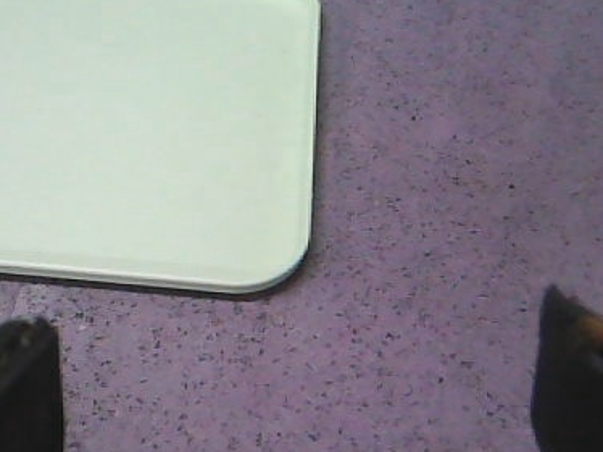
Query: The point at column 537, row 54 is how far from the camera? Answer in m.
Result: 0.505 m.
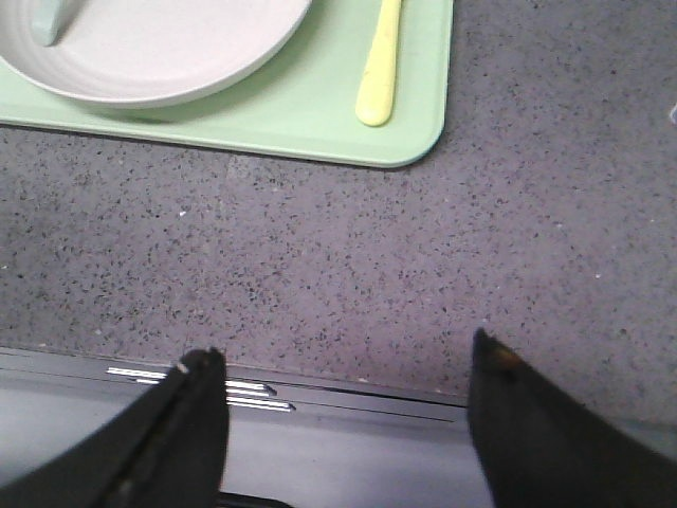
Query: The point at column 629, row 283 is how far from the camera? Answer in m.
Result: 0.284 m.
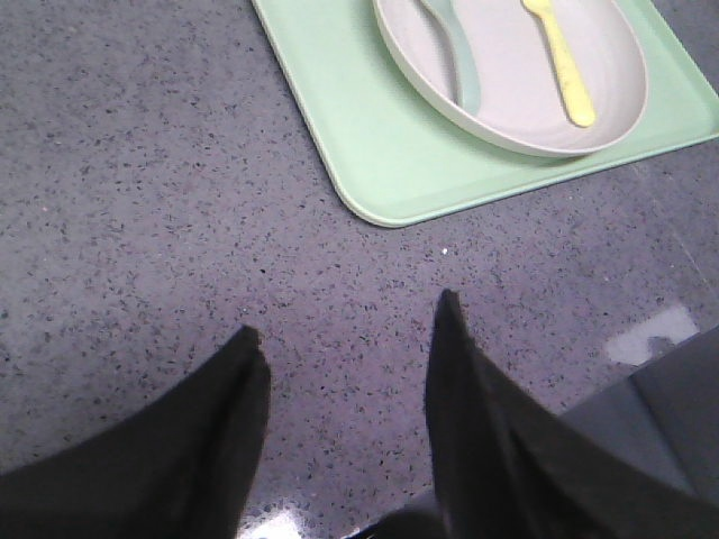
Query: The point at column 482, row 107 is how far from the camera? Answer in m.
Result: 0.389 m.
